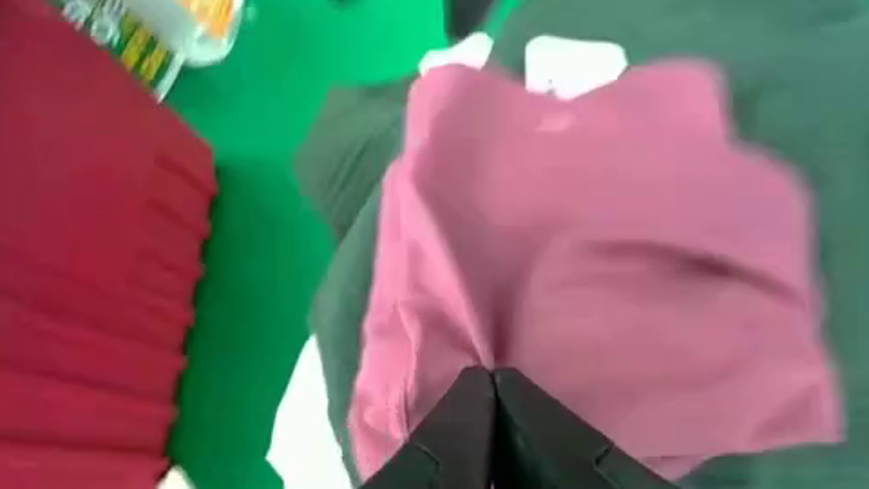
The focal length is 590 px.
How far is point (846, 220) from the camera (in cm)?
16.2
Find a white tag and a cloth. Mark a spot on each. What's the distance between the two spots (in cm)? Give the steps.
White tag: pixel (572, 66), depth ≈ 22.5 cm
Cloth: pixel (592, 263), depth ≈ 14.3 cm
Gap across the image ≈ 8.3 cm
Depth gap = 22.5 − 14.3 = 8.2 cm
Straight-line distance = √(gap across the image² + depth gap²) = √(8.3² + 8.2²) = 11.7 cm
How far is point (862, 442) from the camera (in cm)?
14.3
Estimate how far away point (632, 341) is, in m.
0.134
